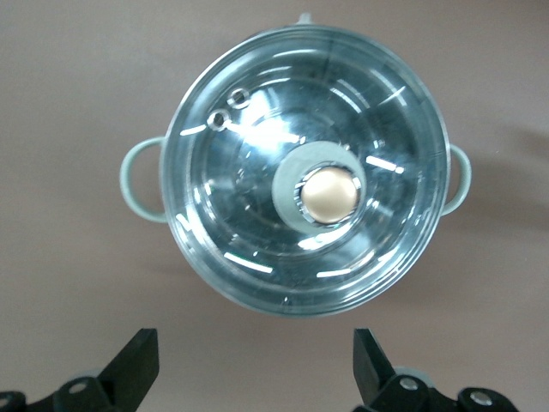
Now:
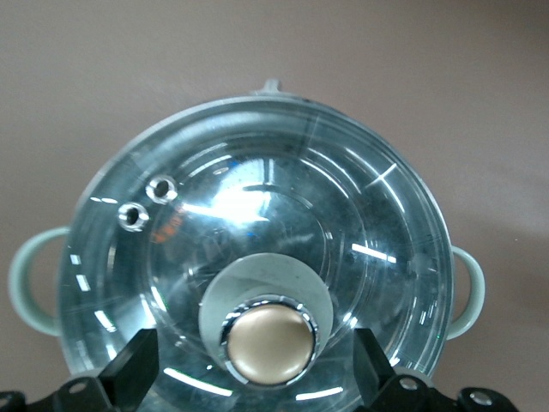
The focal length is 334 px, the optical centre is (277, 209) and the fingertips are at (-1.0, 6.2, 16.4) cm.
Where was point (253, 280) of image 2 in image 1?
[310, 160]
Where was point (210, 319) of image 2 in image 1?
[282, 189]
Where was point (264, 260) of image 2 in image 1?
[317, 146]
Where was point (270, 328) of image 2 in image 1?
[330, 182]
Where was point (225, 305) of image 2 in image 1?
[292, 178]
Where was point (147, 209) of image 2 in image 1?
[230, 113]
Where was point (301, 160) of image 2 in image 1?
[323, 85]
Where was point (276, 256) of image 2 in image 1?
[325, 143]
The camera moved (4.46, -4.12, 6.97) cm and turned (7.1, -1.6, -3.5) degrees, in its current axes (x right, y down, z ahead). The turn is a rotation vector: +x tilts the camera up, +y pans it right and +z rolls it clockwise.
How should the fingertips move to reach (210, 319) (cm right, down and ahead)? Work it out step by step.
Match in image 1: (282, 189)
Lens distortion: small
Without the rotation = (282, 189) rotated by (-7.1, 1.6, 3.5) degrees = (291, 231)
Shift in y = 231 - 319 = -88 px
Pixels from centre = 231 - 209 = 22 px
Depth = (focal length * move down - pixels from centre * move ahead) / shift = (334 * (-4.12) - 22 * 6.97) / (-88) = (-1376.08 - 153.34) / (-88) = -1529.42 / (-88) = 17.4 cm
Right of the camera = (x - centre x) * depth / focal length = (210 - 277) * 17.4 / 334 = -3.5 cm
Down from the camera = (y - centre y) * depth / focal length = (319 - 209) * 17.4 / 334 = 5.7 cm
Offset = (right, down, depth) - fingertips = (-3.5, 5.7, 17.4) - (-1.0, 6.2, 16.4) = (-2.5, -0.5, 1.0) cm
Between the fingers? maybe
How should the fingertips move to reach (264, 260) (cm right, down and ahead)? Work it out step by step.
Match in image 1: (317, 146)
Lens distortion: small
Without the rotation = (317, 146) rotated by (-7.1, 1.6, 3.5) degrees = (328, 191)
Shift in y = 191 - 260 = -69 px
Pixels from centre = 191 - 209 = -18 px
Depth = (focal length * move down - pixels from centre * move ahead) / shift = (334 * (-4.12) - (-18) * 6.97) / (-69) = (-1376.08 - (-125.46)) / (-69) = -1250.62 / (-69) = 18.1 cm
Right of the camera = (x - centre x) * depth / focal length = (264 - 277) * 18.1 / 334 = -0.7 cm
Down from the camera = (y - centre y) * depth / focal length = (260 - 209) * 18.1 / 334 = 2.8 cm
Offset = (right, down, depth) - fingertips = (-0.7, 2.8, 18.1) - (-1.0, 6.2, 16.4) = (0.3, -3.4, 1.7) cm
Between the fingers? no
